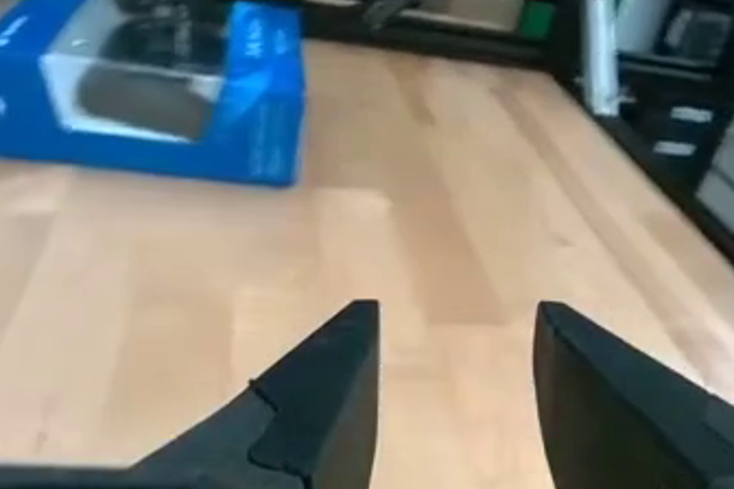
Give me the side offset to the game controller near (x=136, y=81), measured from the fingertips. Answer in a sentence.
The side-to-side move that centers the gripper on the game controller near (x=136, y=81) is 15.7 cm to the left.
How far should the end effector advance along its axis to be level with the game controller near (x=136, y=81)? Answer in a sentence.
Looking down the gripper's axis, the fingertips are behind the game controller near (x=136, y=81) by 30.4 cm.
